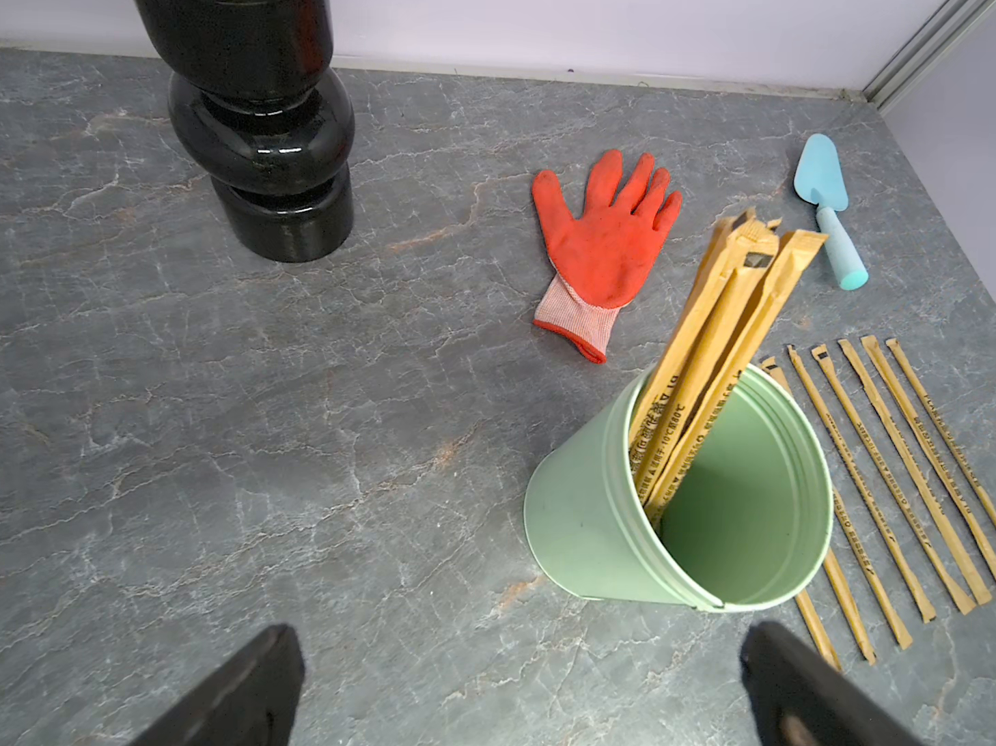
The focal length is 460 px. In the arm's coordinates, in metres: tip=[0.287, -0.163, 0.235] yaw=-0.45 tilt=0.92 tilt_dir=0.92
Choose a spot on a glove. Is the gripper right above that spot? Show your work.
Glove: at (605, 246)
Where the gripper would land: (425, 626)
Error right in the image ≈ 0.138 m
Error up in the image ≈ 0.291 m
Image right, in the arm's axes = (cos(yaw), sin(yaw)) = (cos(-0.45), sin(-0.45)) = (0.900, -0.435)
Image up, in the arm's axes = (-sin(yaw), cos(yaw)) = (0.435, 0.900)
Move = error right × image right + error up × image up = 0.138 × (0.900, -0.435) + 0.291 × (0.435, 0.900) = (0.251, 0.202) m
Goal = tip + move = (0.287, -0.163) + (0.251, 0.202) = (0.538, 0.039) m
Length of the move = √(0.251² + 0.202²) = 0.322 m
Lined up (within 0.02 m)? 0.322 ≥ 0.02, so no
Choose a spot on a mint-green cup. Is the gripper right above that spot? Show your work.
Mint-green cup: at (774, 539)
Where the gripper would land: (425, 626)
Error right in the image ≈ 0.155 m
Error up in the image ≈ 0.037 m
Image right, in the arm's axes = (cos(yaw), sin(yaw)) = (cos(-0.45), sin(-0.45)) = (0.900, -0.435)
Image up, in the arm's axes = (-sin(yaw), cos(yaw)) = (0.435, 0.900)
Move = error right × image right + error up × image up = 0.155 × (0.900, -0.435) + 0.037 × (0.435, 0.900) = (0.156, -0.034) m
Goal = tip + move = (0.287, -0.163) + (0.156, -0.034) = (0.443, -0.197) m
Length of the move = √(0.156² + (-0.034)²) = 0.160 m
Lined up (within 0.02 m)? 0.160 ≥ 0.02, so no
